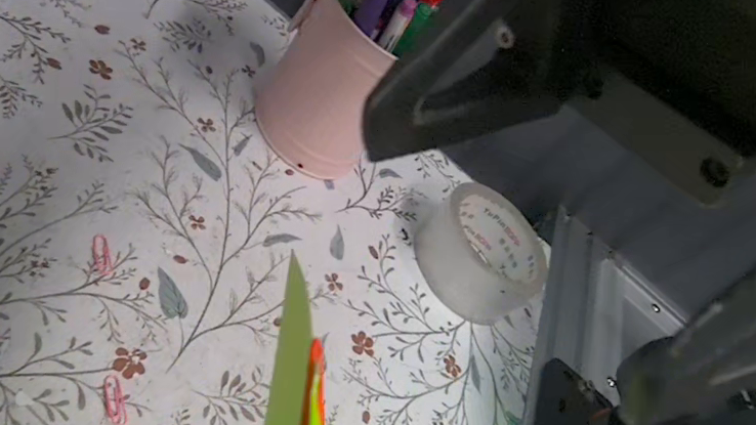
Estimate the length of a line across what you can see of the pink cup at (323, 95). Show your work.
Actual size ≈ 10.8 cm
Edges: (288, 162), (358, 30)
Apparent size = sqrt((358 - 288)^2 + (162 - 30)^2) = 149 px
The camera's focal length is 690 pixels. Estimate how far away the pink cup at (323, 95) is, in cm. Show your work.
Distance from the camera = focal length * actual size / apparent size = 690 * 10.8 / 149 = 50.0 cm
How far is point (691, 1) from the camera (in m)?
0.167
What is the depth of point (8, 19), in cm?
45.2
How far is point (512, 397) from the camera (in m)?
0.513
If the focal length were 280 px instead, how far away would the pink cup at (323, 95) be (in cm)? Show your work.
Distance from the camera = focal length * actual size / apparent size = 280 * 10.8 / 149 = 20.3 cm
